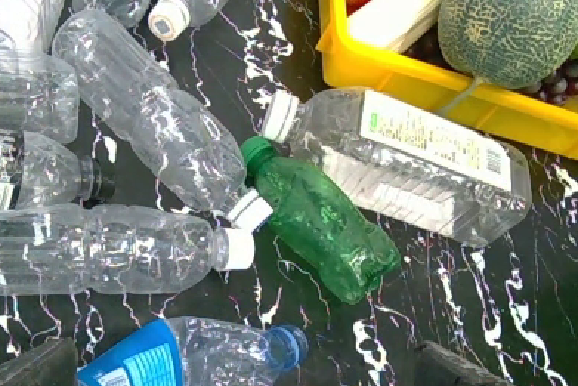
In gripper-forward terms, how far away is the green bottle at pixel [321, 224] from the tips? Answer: 9.2 inches
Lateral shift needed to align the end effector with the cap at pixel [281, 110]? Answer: 1.0 inches right
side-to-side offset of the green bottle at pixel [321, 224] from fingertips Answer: 2.2 inches right
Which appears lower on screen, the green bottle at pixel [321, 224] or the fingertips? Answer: the fingertips
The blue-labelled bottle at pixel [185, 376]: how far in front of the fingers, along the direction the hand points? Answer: 4.0 inches
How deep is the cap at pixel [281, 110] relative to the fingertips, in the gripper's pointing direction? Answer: 12.7 inches
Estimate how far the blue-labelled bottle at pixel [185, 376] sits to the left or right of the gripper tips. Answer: 1.5 inches left
